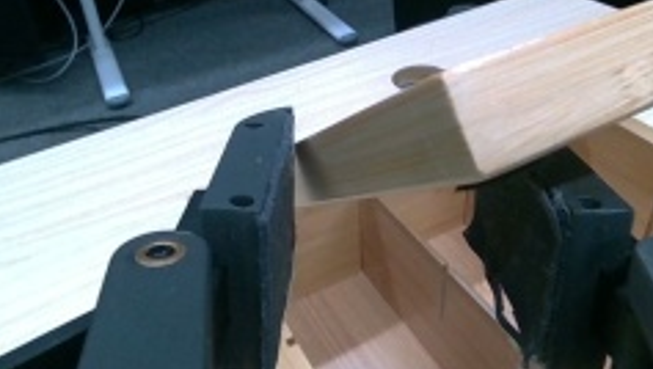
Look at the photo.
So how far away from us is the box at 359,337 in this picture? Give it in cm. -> It's 30.6 cm away.
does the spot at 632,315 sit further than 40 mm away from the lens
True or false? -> True
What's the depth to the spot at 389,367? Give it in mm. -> Close to 293 mm.
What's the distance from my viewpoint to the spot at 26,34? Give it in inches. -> The spot at 26,34 sits about 69.6 in away.
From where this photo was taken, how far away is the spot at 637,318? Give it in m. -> Estimated at 0.070 m.
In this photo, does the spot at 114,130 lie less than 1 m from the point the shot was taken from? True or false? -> True
